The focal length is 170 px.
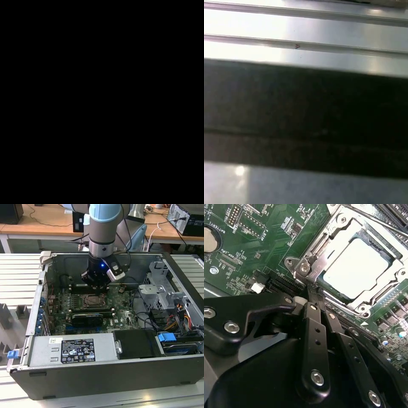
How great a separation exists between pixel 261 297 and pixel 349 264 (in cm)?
7.8

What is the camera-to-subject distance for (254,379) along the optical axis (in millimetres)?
59

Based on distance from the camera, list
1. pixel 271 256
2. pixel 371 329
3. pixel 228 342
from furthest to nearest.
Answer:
pixel 371 329 → pixel 271 256 → pixel 228 342

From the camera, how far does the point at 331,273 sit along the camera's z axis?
0.143m

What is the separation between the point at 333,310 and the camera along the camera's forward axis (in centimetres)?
17.3

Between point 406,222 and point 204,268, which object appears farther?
point 204,268

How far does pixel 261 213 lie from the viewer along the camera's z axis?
0.124m

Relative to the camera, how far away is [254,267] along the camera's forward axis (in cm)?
14.8

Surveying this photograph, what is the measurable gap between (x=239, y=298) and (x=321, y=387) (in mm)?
60

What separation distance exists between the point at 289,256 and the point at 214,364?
10.4cm

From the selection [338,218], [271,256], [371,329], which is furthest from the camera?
[371,329]

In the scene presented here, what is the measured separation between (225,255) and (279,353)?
0.109 meters

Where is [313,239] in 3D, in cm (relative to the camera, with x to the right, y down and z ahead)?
(0.6, -5.3, 13.3)

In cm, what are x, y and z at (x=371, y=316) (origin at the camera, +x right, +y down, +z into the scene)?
(6.8, 1.1, 17.7)

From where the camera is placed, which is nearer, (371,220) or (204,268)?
(371,220)

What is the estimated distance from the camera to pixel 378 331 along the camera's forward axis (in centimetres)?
18.9

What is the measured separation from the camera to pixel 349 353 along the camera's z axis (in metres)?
0.087

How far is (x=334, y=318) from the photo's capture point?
5.01 inches

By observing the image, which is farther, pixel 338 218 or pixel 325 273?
pixel 325 273

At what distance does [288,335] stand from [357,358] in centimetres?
4.6

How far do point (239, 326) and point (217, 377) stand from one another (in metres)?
0.021

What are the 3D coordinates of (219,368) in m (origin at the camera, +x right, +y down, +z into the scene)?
(-0.033, 0.024, 0.063)

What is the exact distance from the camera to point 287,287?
155 millimetres
